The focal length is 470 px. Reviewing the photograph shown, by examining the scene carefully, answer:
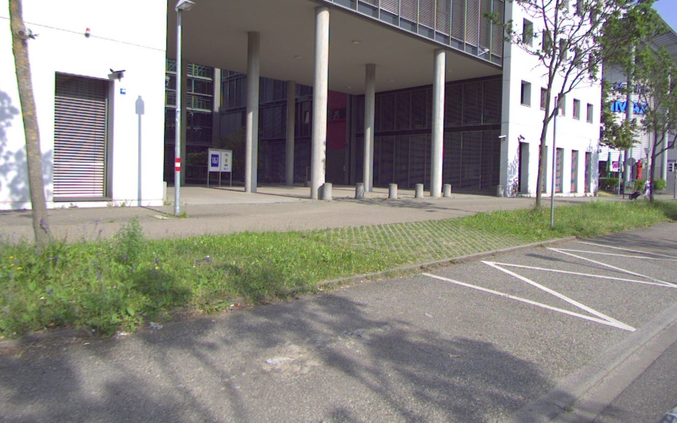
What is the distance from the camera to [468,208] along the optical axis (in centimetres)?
1625

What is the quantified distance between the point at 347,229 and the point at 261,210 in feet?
11.3

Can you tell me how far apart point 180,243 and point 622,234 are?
11626mm

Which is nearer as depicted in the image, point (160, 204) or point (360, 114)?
point (160, 204)

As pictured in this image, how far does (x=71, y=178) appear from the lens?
11369 mm

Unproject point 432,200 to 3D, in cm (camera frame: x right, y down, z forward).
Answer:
(383, -46, 1957)

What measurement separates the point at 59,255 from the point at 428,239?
21.5 ft

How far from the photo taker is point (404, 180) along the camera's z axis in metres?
33.9

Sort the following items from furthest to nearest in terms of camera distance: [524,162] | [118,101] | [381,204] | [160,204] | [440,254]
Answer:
[524,162]
[381,204]
[160,204]
[118,101]
[440,254]

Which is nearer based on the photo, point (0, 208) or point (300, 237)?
point (300, 237)

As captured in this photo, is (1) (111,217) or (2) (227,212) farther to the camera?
(2) (227,212)

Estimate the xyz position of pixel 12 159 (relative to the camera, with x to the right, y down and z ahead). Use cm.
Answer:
(-720, -109, 983)

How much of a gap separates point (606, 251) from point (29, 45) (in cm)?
1065

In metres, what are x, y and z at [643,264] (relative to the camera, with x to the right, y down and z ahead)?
(5.50, 0.90, 8.97)

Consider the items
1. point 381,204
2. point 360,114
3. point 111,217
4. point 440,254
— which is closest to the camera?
point 440,254

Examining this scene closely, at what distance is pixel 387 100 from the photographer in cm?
3449

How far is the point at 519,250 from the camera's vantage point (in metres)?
9.57

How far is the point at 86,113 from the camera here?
1140 cm

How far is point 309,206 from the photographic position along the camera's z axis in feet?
46.7

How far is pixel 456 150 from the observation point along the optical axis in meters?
31.1

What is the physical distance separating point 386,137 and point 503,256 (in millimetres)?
26650

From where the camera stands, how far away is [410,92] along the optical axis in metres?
32.8

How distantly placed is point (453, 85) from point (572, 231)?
20565mm
